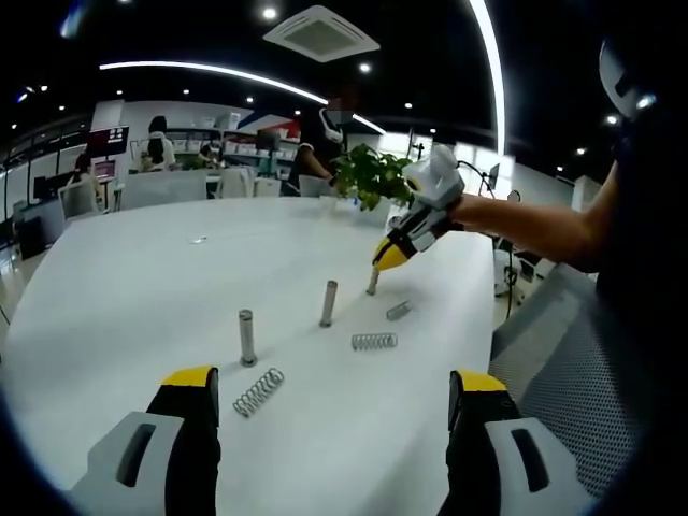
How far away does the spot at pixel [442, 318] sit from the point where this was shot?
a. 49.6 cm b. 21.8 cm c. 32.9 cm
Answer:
c. 32.9 cm
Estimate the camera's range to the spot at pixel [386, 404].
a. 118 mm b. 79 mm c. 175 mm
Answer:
c. 175 mm
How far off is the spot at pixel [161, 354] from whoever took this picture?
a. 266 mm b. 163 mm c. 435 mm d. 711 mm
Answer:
b. 163 mm
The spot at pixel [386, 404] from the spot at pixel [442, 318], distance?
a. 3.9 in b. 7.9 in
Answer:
b. 7.9 in
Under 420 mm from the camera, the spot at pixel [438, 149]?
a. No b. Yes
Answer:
b. Yes
